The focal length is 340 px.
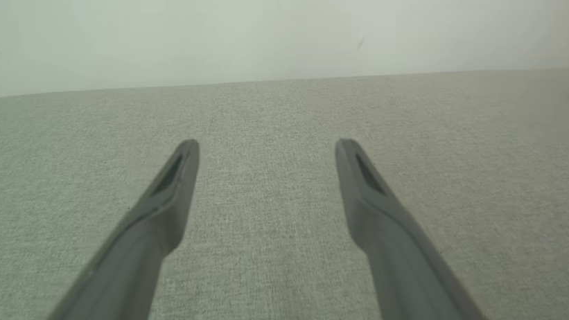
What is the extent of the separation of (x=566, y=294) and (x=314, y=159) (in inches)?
6.72

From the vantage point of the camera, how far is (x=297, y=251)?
0.206 metres

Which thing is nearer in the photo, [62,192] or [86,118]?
[62,192]

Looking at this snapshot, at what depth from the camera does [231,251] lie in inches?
8.04

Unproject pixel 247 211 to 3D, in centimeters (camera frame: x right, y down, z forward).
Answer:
(-2.5, 3.4, 22.8)

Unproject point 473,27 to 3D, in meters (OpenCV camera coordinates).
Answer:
(0.330, -0.233, 0.596)

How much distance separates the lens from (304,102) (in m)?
0.357

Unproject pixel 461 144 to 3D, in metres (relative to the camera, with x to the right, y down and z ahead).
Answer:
(0.151, -0.014, 0.297)

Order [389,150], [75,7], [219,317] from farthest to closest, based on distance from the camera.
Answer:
1. [75,7]
2. [389,150]
3. [219,317]

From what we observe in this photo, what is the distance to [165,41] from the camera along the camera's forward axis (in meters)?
0.525

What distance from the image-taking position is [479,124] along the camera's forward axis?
326 millimetres

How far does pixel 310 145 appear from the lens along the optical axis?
0.288 metres

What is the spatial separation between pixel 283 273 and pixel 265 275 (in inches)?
0.42

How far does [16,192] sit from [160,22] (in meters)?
0.364

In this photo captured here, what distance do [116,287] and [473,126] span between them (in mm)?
337

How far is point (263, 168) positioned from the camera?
0.261m

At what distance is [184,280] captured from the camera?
0.620ft

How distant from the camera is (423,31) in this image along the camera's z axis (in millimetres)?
587

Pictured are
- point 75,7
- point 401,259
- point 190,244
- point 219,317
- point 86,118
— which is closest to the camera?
point 401,259

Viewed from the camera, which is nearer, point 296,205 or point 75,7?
point 296,205

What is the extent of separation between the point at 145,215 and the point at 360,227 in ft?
0.188

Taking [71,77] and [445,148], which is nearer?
[445,148]

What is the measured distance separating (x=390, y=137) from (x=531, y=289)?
0.147 metres
